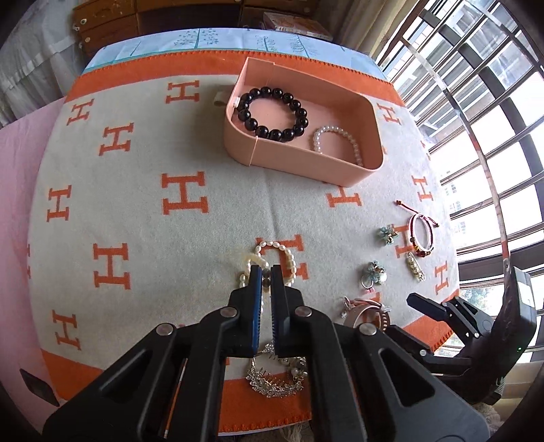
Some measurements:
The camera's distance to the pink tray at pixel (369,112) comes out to 23 cm.
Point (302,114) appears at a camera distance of 24 cm.
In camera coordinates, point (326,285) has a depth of 20 cm.
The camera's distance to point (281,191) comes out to 22 cm.
